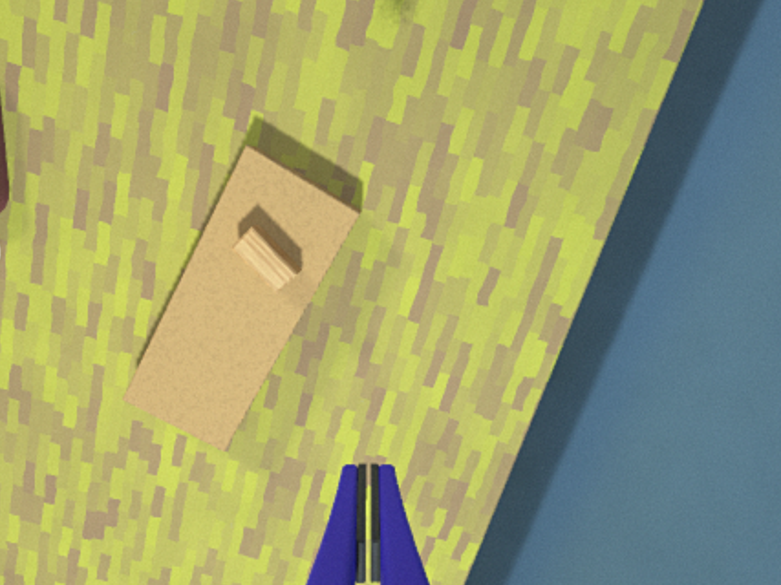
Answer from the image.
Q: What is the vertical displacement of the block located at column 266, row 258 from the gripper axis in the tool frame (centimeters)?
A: 3.0 up
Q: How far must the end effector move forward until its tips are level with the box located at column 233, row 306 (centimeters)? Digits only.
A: 19.7
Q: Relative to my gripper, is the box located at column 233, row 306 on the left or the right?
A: left
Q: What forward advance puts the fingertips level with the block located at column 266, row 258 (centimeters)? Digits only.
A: 17.7
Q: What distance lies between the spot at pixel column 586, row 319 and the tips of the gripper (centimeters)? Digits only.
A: 35.8
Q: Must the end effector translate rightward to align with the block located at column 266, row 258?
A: no
